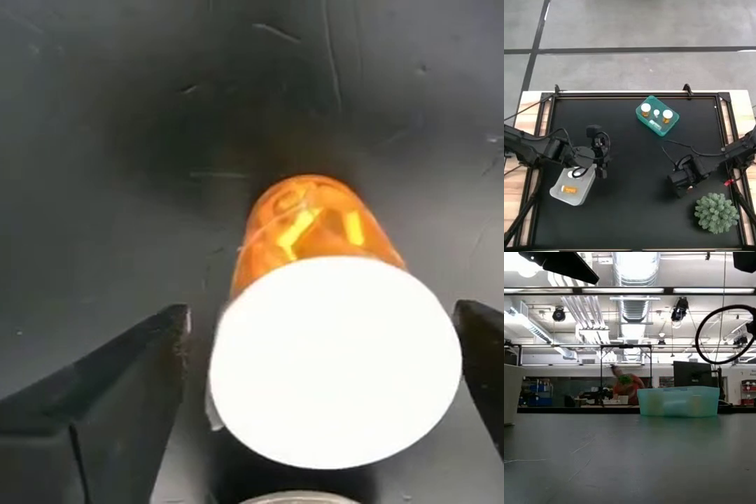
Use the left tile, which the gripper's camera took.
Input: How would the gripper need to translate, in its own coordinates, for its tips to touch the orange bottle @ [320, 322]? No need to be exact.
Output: 0 cm left, then 1 cm up, then 2 cm back
